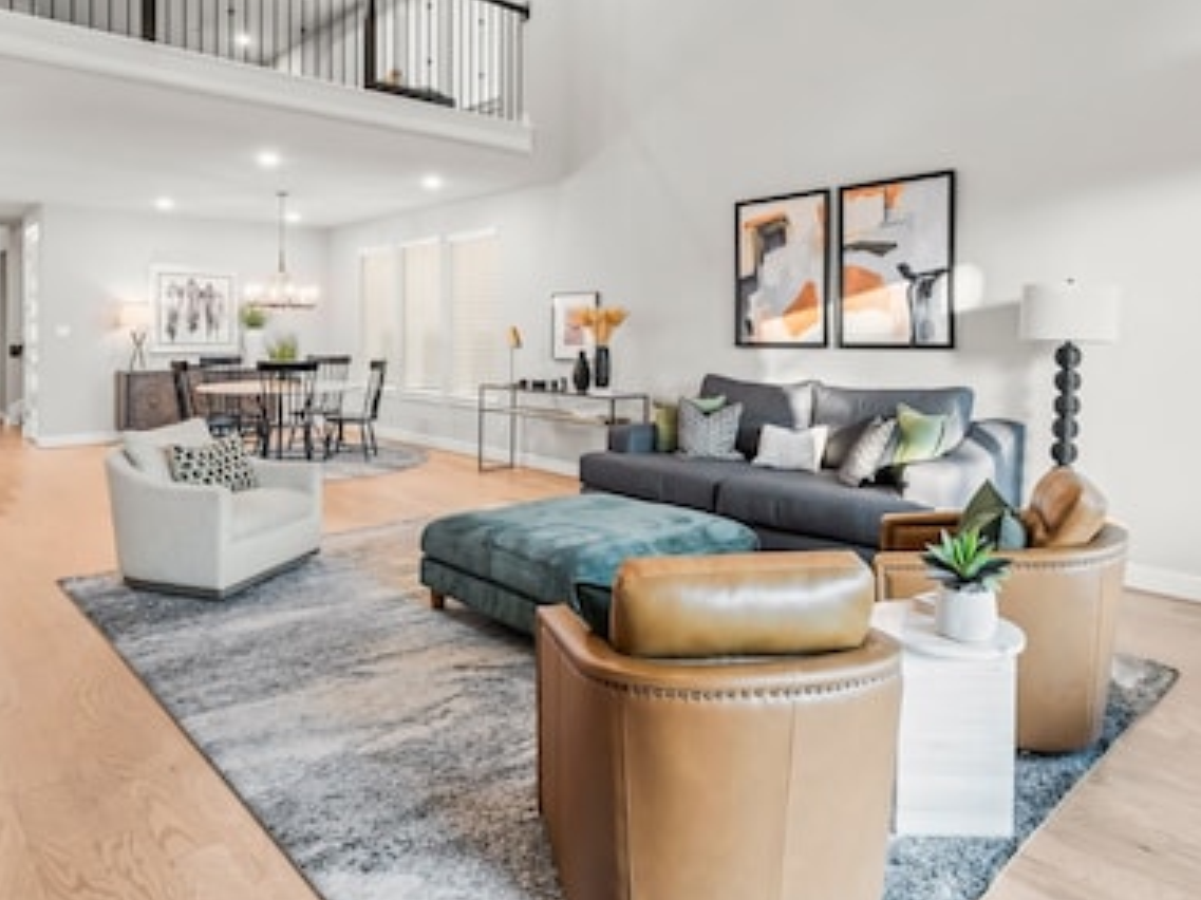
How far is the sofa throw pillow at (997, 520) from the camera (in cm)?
257.4
